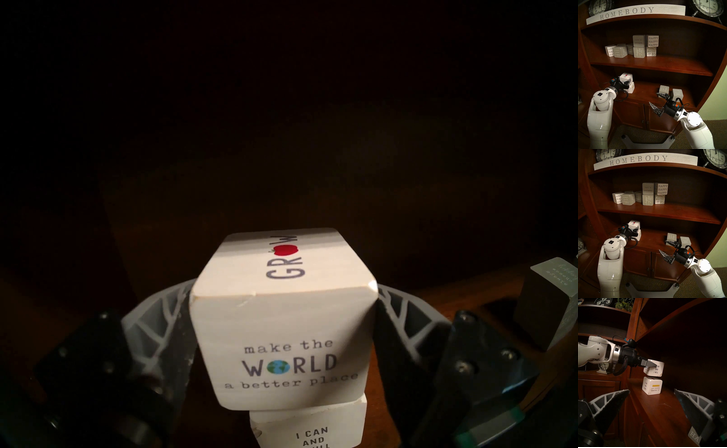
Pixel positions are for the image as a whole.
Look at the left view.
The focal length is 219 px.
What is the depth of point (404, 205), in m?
0.335
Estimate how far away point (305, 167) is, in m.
0.312
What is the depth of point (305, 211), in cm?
33.1
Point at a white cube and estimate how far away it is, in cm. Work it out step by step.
Position in the image: (280, 319)
Edge pixels: (197, 337), (374, 304)
Span in the image = √((374 - 197)² + (337 - 304)²) = 180 px
Real span ≈ 7.3 cm
Depth = focal length · real span / span in the image = 219 · 7.3 / 180 = 8.9 cm
